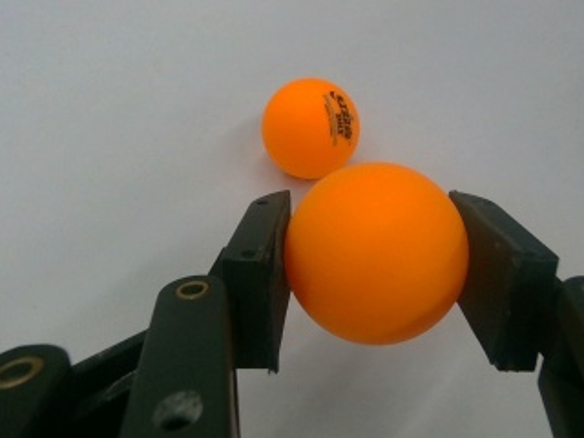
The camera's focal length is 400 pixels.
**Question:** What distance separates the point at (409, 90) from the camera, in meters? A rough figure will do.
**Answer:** Roughly 0.20 meters from the viewpoint.

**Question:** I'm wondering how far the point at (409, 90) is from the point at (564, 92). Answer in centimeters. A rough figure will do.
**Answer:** I get 9 centimeters.

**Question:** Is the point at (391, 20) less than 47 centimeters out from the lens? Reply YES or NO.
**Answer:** YES

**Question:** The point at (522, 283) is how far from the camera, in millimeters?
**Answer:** About 70 millimeters.

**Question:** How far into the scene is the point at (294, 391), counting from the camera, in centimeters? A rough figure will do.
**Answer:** Around 13 centimeters.

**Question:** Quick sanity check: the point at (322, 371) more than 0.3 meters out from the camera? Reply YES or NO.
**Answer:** NO

